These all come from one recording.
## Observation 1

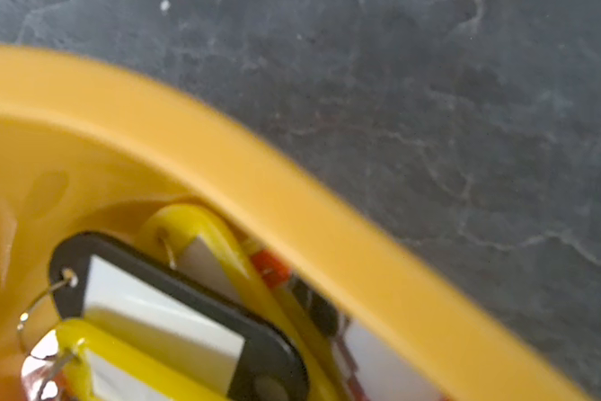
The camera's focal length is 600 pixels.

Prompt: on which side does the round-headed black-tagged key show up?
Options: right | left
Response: left

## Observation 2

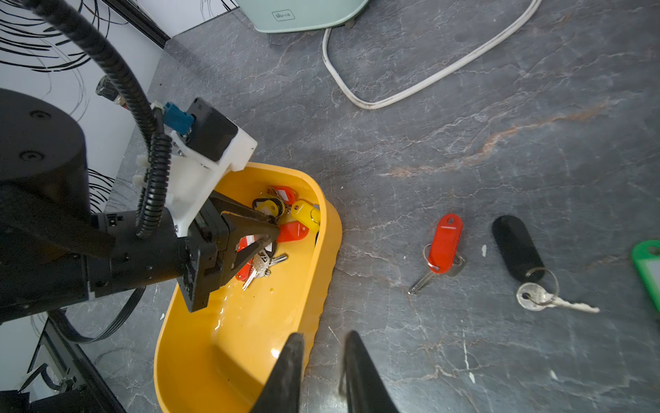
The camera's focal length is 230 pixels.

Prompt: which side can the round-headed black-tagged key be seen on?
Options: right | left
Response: right

